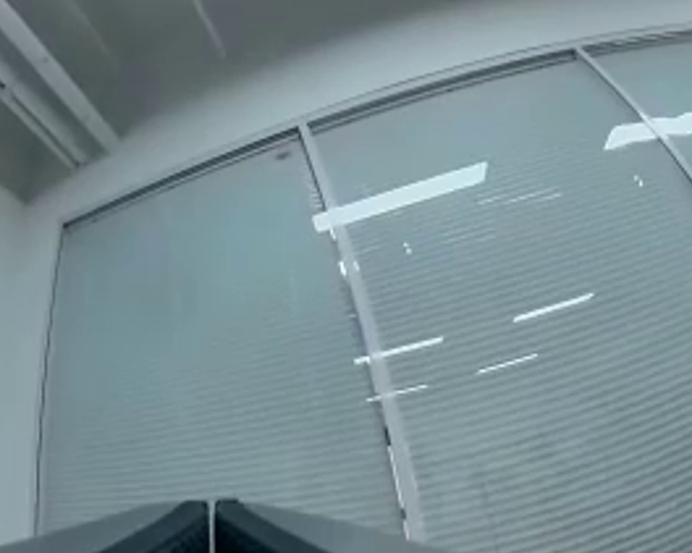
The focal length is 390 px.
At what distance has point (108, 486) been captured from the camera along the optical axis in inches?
34.36

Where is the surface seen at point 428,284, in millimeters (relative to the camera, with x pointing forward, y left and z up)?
(1072, -214, -19)

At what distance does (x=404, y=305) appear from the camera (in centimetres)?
105.3

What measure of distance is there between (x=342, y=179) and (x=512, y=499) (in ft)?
3.224

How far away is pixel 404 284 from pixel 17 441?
130.7 cm

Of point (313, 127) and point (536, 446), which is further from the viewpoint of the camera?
point (313, 127)

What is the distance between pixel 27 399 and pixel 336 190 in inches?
49.34

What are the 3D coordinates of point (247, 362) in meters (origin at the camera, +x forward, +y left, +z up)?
(1.024, 0.255, -0.233)

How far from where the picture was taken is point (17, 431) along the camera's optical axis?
93.2 centimetres

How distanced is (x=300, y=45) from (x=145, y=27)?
3.503 ft

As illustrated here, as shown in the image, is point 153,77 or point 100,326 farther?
point 153,77

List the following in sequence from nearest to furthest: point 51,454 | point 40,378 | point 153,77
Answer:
point 51,454 → point 40,378 → point 153,77

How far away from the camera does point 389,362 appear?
3.231ft

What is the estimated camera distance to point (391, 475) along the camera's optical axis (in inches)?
33.93

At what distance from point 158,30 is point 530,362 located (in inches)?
97.13

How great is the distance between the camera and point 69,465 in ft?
2.960

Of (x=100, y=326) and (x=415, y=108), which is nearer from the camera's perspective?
(x=100, y=326)

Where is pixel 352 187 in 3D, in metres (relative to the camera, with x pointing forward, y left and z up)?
(1.259, -0.026, 0.276)

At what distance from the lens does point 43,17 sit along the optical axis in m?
1.547

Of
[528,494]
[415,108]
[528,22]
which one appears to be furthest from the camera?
[528,22]

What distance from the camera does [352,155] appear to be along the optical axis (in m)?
1.324

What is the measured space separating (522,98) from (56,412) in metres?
1.887

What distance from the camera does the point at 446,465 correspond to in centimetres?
86.0
